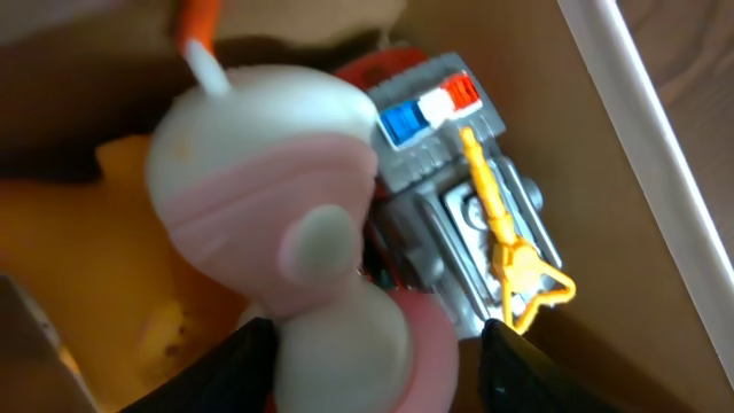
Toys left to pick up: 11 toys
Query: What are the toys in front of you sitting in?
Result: Inside an open box
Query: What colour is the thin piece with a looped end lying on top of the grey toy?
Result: The thin piece with a looped end is yellow.
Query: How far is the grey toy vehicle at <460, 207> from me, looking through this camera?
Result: 4.2 inches.
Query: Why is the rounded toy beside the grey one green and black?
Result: It isn't; it's pink and white.
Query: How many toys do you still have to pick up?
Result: 11 toys
